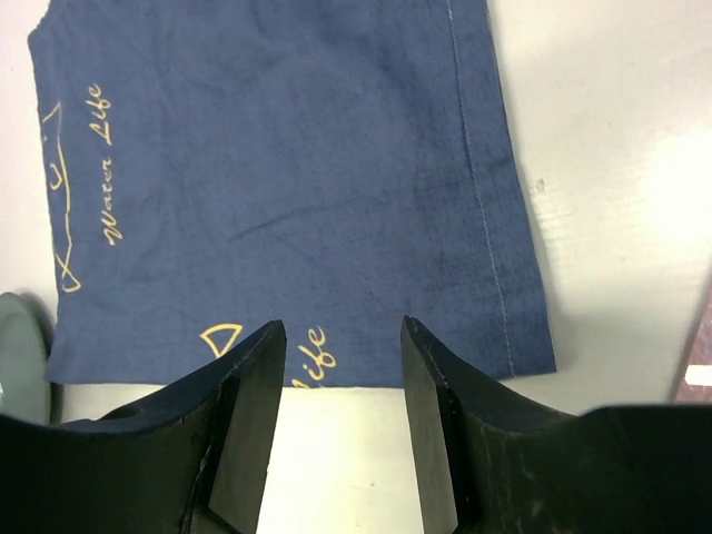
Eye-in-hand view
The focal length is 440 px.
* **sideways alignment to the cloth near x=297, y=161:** 3.5 centimetres to the left
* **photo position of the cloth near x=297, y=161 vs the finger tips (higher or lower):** higher
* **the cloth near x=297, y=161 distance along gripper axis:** 16.6 centimetres
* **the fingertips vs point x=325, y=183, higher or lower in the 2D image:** lower
